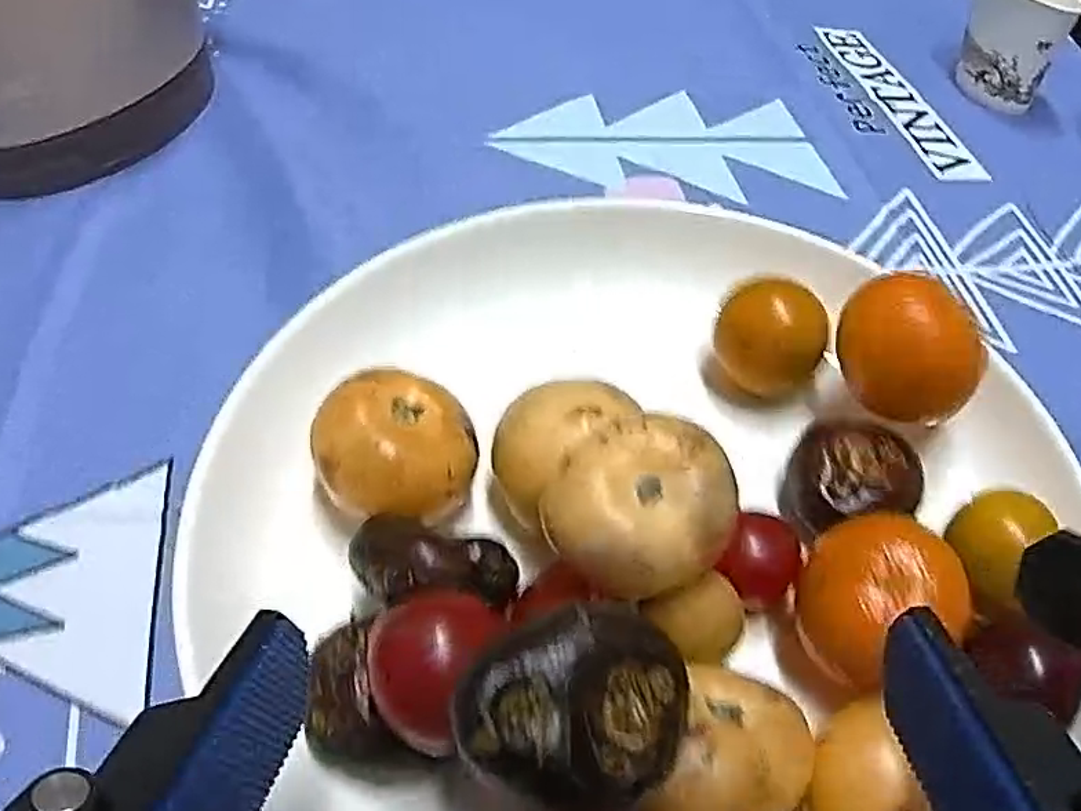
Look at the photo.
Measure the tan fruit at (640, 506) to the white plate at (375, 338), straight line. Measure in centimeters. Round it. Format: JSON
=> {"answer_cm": 12}
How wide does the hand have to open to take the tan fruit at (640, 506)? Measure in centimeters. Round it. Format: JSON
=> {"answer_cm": 4}
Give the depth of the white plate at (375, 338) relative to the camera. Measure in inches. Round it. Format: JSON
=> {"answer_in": 10}
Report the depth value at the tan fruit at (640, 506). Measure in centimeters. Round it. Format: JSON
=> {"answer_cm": 18}
